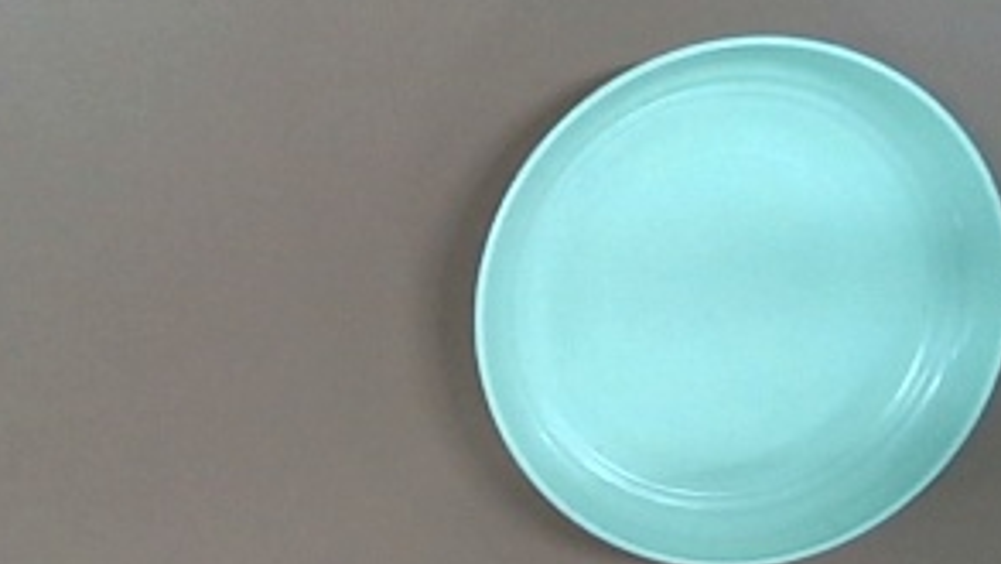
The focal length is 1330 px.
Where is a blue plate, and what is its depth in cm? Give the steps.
Pixel: (746, 285)
Endpoints: (498, 425), (987, 180)
Size in the image = sqrt((987 - 498)^2 + (425 - 180)^2) = 547 px
Physical size: about 19.7 cm
Distance from the camera = focal length * physical size / size in the image = 1330 * 19.7 / 547 = 47.9 cm
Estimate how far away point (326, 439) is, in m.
0.520
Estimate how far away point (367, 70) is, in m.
0.481
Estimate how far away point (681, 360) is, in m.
0.510
